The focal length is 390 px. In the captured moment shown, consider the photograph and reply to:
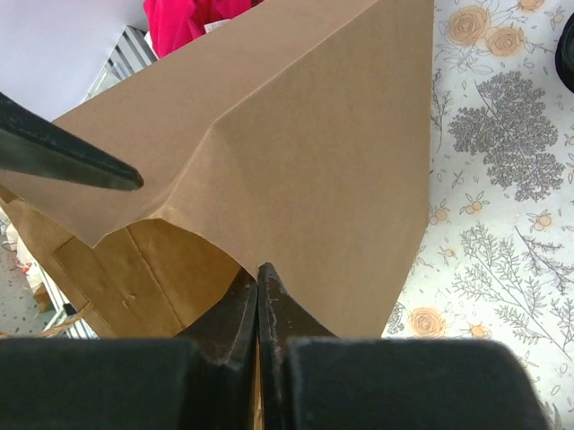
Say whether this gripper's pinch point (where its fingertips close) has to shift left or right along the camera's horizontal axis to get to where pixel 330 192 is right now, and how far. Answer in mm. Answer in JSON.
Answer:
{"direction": "right", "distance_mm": 33}

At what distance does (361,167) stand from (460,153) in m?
0.242

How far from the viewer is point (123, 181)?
0.405ft

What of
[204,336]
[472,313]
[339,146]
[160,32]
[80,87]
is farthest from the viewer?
[80,87]

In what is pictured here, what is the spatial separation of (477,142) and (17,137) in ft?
1.388

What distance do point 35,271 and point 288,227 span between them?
241.7 cm

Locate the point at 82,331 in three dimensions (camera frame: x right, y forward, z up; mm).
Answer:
(-453, 820, -258)

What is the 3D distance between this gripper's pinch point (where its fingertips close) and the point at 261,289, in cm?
3.9

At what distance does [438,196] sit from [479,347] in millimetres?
437

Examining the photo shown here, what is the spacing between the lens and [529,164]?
1.309 ft

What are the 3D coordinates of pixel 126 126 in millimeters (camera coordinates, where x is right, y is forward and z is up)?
(-73, 172, 40)

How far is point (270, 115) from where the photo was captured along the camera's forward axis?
0.159m

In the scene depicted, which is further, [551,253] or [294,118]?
[551,253]

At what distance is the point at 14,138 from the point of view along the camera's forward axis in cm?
10.0

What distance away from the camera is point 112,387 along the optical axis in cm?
3.0

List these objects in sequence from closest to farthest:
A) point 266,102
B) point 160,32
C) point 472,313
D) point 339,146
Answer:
point 266,102 < point 339,146 < point 472,313 < point 160,32

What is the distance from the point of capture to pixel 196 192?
0.128 m

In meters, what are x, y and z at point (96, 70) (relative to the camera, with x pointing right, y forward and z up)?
(-0.359, 0.706, 0.273)

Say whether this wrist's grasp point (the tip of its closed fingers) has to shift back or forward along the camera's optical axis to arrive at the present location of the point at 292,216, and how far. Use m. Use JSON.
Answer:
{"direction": "forward", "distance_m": 0.027}

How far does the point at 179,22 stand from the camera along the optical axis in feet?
1.741

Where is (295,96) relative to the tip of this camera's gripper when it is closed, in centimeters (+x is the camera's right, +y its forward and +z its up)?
(1.4, 2.3, 7.2)

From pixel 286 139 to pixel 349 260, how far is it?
9.5 centimetres

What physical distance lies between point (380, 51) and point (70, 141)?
195mm

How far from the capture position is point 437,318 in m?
0.453

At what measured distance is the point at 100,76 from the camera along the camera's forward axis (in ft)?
2.345

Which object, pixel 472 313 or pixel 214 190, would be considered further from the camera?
pixel 472 313

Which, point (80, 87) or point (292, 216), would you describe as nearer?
point (292, 216)
